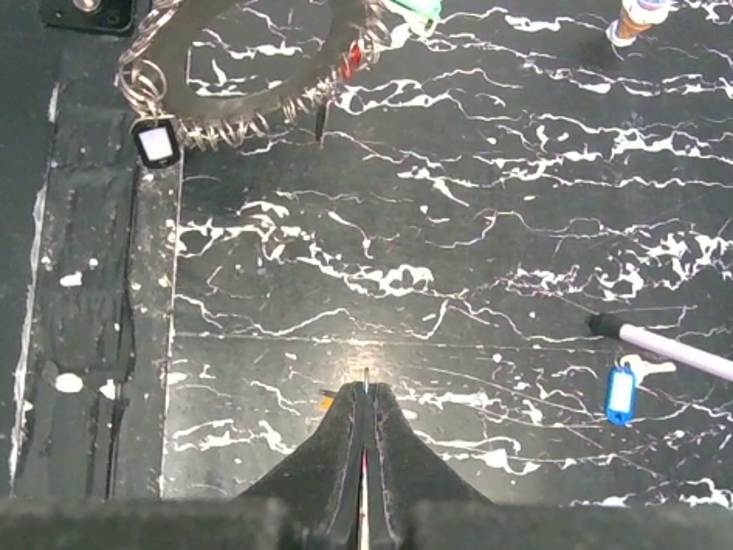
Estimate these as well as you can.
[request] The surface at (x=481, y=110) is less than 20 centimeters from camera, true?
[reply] no
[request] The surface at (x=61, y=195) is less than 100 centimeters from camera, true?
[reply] yes
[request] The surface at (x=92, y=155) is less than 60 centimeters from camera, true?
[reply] yes
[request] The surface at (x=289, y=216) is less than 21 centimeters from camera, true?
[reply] no
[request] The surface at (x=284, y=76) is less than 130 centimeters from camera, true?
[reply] yes
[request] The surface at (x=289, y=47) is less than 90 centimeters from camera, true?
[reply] yes
